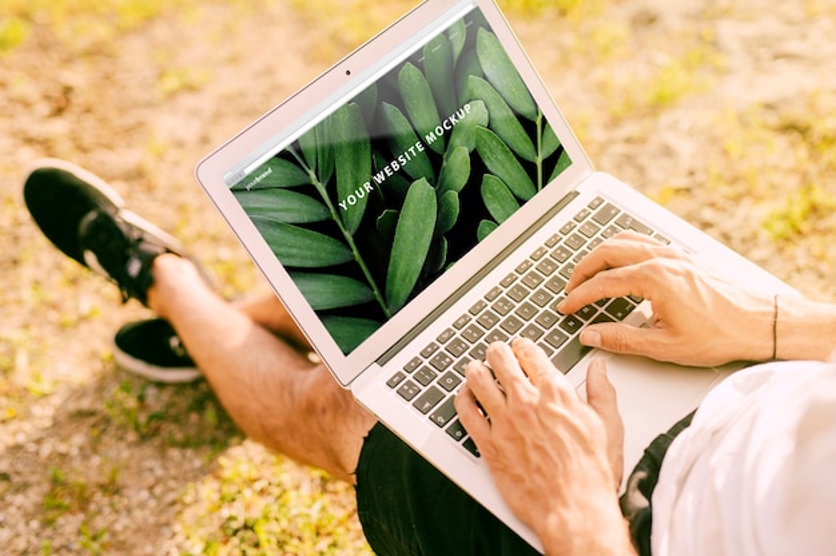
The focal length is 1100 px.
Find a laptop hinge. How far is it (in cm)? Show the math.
Position in the image: (476, 278)
Opposite edges: (379, 364), (577, 193)
Size in pixels = √((577 - 379)² + (364 - 193)²) = 262 px
Real size ≈ 24.9 cm
Depth = focal length × real size / size in pixels = 1100 × 24.9 / 262 = 104.5 cm
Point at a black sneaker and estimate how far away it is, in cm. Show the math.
Position in the image: (95, 226)
Opposite edges: (31, 173), (204, 274)
Size in pixels = √((204 - 31)² + (274 - 173)²) = 200 px
Real size ≈ 25.3 cm
Depth = focal length × real size / size in pixels = 1100 × 25.3 / 200 = 139.2 cm
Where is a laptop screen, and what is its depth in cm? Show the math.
Position in the image: (402, 179)
Opposite edges: (293, 278), (517, 75)
Size in pixels = √((517 - 293)² + (278 - 75)²) = 302 px
Real size ≈ 27.5 cm
Depth = focal length × real size / size in pixels = 1100 × 27.5 / 302 = 100.2 cm
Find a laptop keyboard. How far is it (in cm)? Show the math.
Position in the image: (518, 318)
Opposite edges: (414, 406), (636, 219)
Size in pixels = √((636 - 414)² + (406 - 219)²) = 290 px
Real size ≈ 26.8 cm
Depth = focal length × real size / size in pixels = 1100 × 26.8 / 290 = 101.7 cm
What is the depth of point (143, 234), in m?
1.364
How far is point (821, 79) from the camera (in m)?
1.558
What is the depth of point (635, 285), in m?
0.971
